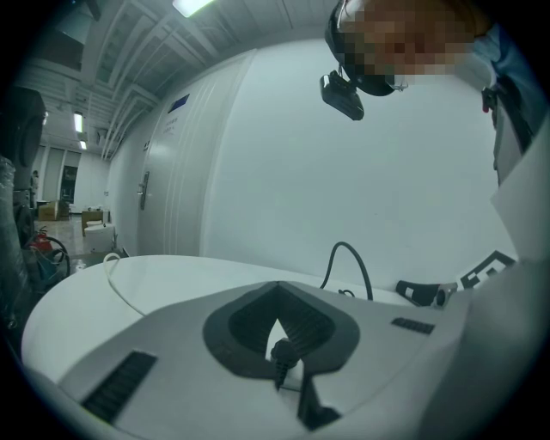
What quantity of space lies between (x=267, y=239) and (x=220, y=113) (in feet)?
2.182

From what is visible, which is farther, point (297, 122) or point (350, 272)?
point (297, 122)

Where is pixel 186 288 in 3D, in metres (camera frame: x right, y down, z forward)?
(-0.188, 0.146, 0.223)

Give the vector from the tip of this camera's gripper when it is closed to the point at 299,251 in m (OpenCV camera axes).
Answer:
(0.068, 0.054, 0.307)

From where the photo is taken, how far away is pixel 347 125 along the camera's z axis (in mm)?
358

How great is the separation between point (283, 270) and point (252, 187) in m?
0.309

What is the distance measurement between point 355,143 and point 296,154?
20.1 cm

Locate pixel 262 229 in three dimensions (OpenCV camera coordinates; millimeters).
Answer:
(-49, 36, 457)

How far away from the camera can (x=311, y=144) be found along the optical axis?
399mm

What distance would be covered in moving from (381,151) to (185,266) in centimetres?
68.5

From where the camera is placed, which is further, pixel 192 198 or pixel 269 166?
pixel 192 198

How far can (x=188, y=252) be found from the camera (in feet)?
1.930

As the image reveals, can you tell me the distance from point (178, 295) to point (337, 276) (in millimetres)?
432

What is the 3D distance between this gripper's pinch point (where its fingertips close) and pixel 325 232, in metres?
0.318

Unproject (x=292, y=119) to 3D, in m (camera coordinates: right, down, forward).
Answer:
(0.061, -0.372, 0.416)

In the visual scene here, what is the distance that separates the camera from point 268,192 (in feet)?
1.472

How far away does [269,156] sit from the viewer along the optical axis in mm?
446

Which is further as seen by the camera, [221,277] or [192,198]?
[192,198]

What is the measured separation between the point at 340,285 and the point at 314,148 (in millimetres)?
451

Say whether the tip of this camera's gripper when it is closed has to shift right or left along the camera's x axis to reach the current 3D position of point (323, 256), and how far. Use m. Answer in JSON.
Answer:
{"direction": "right", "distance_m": 0.143}

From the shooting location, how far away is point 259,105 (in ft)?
1.500

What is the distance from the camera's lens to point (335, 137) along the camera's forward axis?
0.374m

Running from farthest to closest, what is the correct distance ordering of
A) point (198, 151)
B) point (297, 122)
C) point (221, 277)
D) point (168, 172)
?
point (168, 172)
point (198, 151)
point (297, 122)
point (221, 277)

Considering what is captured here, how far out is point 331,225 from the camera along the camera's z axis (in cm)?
38.6

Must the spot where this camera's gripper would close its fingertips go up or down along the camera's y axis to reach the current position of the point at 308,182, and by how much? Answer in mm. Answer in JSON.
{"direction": "up", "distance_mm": 171}

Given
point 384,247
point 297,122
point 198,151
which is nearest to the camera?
point 384,247

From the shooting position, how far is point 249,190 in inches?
18.56
